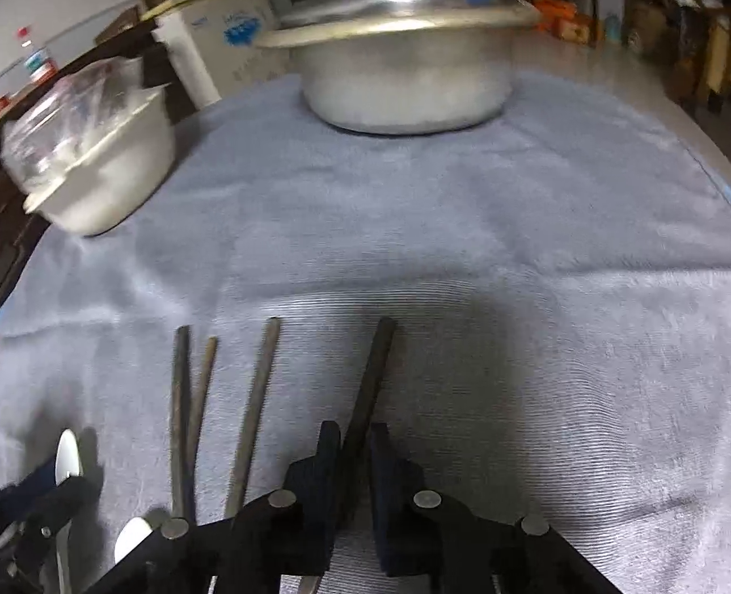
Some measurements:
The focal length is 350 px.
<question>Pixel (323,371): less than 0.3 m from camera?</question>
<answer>yes</answer>
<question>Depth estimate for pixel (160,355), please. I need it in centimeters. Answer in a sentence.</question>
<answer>Pixel (160,355) has a depth from the camera of 16.6 cm.</answer>
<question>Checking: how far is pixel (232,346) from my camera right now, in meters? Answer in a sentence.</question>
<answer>From where the picture was taken, pixel (232,346) is about 0.159 m away.</answer>
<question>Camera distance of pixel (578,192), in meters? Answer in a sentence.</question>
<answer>Pixel (578,192) appears at a camera distance of 0.178 m.</answer>
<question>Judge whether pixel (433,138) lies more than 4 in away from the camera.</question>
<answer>yes</answer>
